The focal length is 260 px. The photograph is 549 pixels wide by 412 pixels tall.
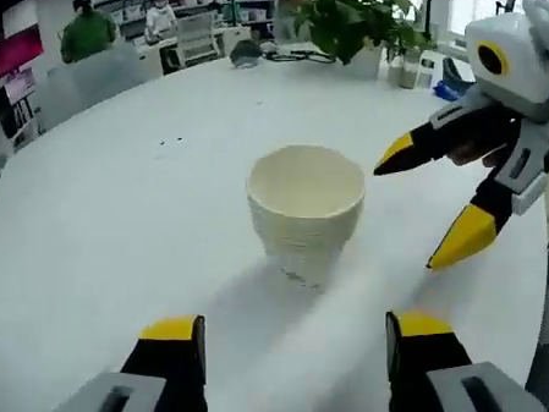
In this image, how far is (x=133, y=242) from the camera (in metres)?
0.270

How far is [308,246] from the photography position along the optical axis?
145mm

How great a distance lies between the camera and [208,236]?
27.4 centimetres

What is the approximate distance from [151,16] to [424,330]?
14.896 feet

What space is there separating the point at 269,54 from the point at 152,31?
11.216ft

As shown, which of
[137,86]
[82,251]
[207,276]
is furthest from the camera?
[137,86]

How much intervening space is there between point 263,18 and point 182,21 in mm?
2762

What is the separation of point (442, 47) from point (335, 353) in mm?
3712

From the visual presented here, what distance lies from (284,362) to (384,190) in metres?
0.240

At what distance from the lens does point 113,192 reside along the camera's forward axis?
342 millimetres

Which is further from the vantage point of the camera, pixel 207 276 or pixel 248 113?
pixel 248 113

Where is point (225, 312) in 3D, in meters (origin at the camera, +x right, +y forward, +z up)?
(-0.044, 0.211, -0.093)

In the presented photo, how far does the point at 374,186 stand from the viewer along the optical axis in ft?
1.044

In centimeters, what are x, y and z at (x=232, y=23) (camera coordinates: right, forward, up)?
(-72.5, 338.1, 291.1)

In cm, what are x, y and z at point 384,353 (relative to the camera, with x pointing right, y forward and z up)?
(8.6, 17.1, -12.1)

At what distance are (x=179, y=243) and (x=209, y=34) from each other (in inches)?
120.86

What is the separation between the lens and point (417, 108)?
515 millimetres

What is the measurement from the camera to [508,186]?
0.110 m

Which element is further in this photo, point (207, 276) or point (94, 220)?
point (94, 220)

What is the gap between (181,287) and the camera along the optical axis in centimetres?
22.9

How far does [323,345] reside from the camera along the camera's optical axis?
0.184 meters

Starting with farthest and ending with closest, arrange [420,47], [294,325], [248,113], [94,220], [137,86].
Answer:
[137,86]
[420,47]
[248,113]
[94,220]
[294,325]

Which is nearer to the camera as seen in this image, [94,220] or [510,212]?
[510,212]
